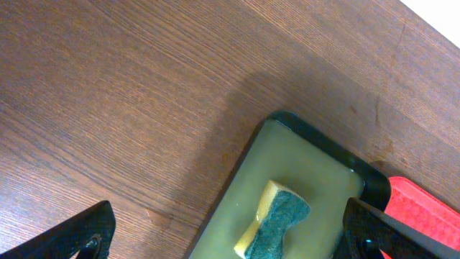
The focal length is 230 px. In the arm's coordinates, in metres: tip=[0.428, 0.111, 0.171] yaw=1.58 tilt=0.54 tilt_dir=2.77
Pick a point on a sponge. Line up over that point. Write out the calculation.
Sponge: at (283, 208)
Going straight down, the gripper lands at: (194, 165)
Offset right in the image ≈ 0.102 m
Offset up in the image ≈ -0.049 m
Image right, in the arm's axes = (cos(yaw), sin(yaw)) = (cos(1.58), sin(1.58)) = (-0.009, 1.000)
Image up, in the arm's axes = (-sin(yaw), cos(yaw)) = (-1.000, -0.009)
Move = offset right * image right + offset up * image up = 0.102 * (-0.009, 1.000) + (-0.049) * (-1.000, -0.009) = (0.048, 0.102) m
Target = tip + move = (0.428, 0.111) + (0.048, 0.102) = (0.476, 0.213) m
Distance to move = sqrt(0.048^2 + 0.102^2) = 0.113 m
Lined up already (within 0.02 m)? 0.113 >= 0.02, so no
